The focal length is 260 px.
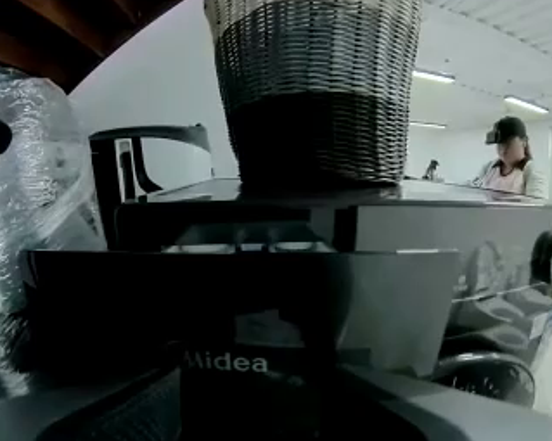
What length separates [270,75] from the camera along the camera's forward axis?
1.254 feet

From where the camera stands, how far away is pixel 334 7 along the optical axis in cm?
33.4

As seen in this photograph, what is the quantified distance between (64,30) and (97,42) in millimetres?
315

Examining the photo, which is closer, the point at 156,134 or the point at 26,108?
the point at 26,108

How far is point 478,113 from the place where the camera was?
4420mm

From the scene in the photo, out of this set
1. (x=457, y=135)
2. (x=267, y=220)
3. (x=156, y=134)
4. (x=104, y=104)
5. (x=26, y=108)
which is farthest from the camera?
(x=457, y=135)

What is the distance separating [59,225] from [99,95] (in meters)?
1.393

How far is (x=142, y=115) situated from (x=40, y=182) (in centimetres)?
126.9

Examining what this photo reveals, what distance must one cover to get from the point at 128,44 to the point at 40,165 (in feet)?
4.690

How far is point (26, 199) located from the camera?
33.1 cm

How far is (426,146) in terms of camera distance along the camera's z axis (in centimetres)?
473.2

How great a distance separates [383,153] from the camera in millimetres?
398

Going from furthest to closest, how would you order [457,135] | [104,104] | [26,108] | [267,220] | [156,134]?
[457,135], [104,104], [156,134], [26,108], [267,220]

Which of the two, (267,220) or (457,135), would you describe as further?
(457,135)

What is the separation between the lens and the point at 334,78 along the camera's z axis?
36.6 cm

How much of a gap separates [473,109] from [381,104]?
18.800 feet

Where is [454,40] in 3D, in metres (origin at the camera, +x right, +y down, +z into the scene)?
(2.175, -2.180, 2.558)

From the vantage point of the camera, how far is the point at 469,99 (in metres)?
4.027

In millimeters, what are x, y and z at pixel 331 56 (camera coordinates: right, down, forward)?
(85, -243, 357)

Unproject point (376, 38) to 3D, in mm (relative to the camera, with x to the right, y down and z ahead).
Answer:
(159, -282, 358)

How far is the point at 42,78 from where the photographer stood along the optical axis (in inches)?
14.65

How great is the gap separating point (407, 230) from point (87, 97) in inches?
74.11

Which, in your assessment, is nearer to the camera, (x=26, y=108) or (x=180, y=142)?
(x=26, y=108)
